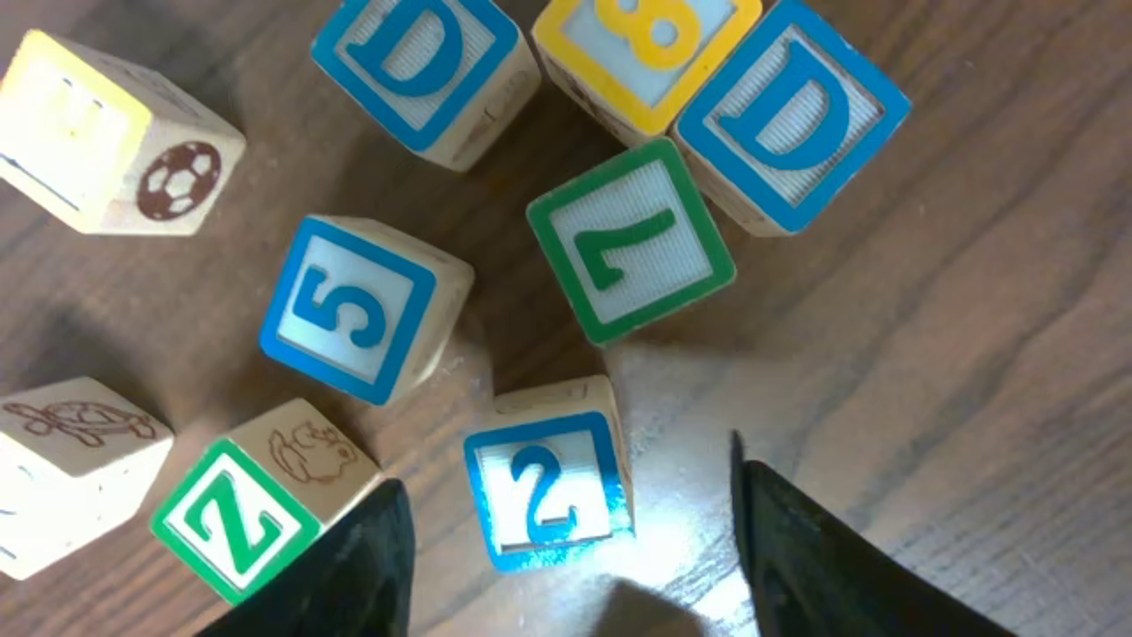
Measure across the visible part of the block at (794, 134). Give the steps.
Actual size ≈ 3.0 cm
Opposite edges: (722, 69), (847, 182)
Size in pixels = √((847 − 722)² + (182 − 69)²) = 169 px
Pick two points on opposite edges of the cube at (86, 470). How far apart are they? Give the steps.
Actual size ≈ 4.2 cm
Opposite edges: (86, 379), (86, 544)
Size in pixels = 544 − 379 = 165 px
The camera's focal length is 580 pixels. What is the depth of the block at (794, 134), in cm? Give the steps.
Depth = focal length × actual size ÷ size in pixels = 580 × 3.0 ÷ 169 = 10.3 cm
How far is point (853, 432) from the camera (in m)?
0.137
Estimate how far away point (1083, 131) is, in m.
0.127
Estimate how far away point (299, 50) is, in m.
0.139
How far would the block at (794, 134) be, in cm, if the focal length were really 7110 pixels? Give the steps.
Depth = focal length × actual size ÷ size in pixels = 7110 × 3.0 ÷ 169 = 126.2 cm
